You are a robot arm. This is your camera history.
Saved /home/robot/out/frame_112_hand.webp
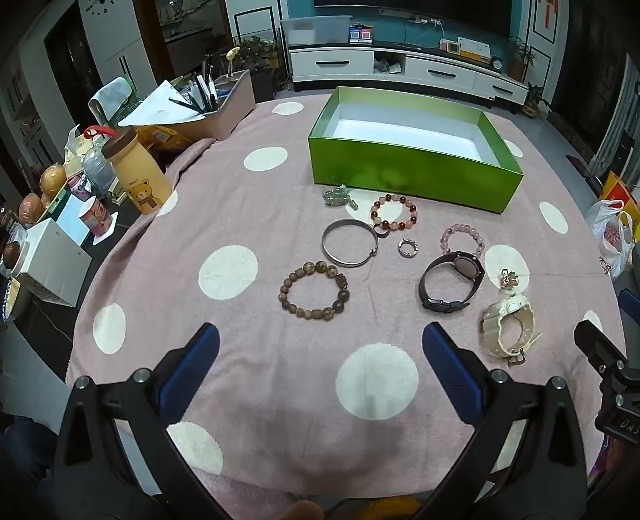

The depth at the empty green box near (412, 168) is 264 mm.
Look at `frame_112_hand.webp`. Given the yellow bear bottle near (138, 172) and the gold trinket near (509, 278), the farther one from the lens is the yellow bear bottle.
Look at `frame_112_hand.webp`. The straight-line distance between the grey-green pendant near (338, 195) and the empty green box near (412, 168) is 97 mm.
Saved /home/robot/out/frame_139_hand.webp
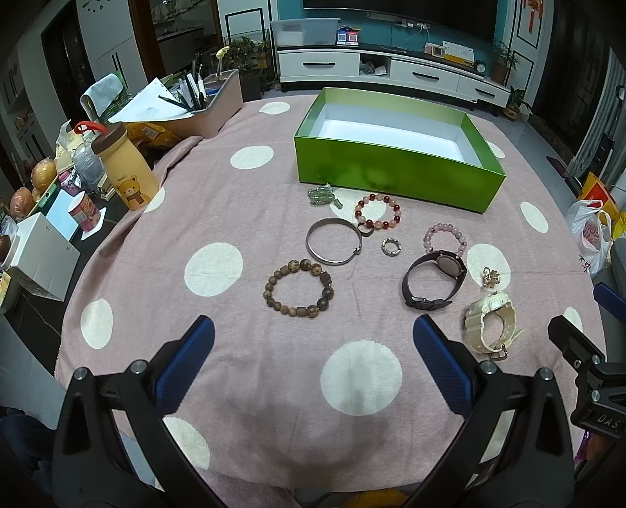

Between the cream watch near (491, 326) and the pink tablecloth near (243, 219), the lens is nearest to the cream watch.
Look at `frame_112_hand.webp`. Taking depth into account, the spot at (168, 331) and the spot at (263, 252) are 142 mm apart.
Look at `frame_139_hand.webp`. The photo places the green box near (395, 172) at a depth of 272 mm.
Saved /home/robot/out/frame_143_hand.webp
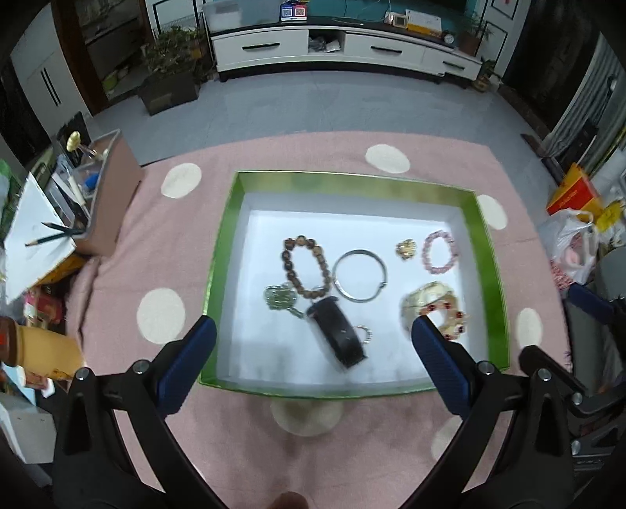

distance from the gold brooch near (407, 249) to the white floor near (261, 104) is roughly 1247 mm
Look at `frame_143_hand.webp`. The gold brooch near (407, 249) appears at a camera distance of 265 mm.
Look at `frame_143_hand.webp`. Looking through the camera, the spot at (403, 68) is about 1307 mm away.
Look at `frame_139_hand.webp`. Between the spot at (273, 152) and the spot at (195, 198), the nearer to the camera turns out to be the spot at (195, 198).
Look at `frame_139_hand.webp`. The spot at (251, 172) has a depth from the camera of 341 mm.
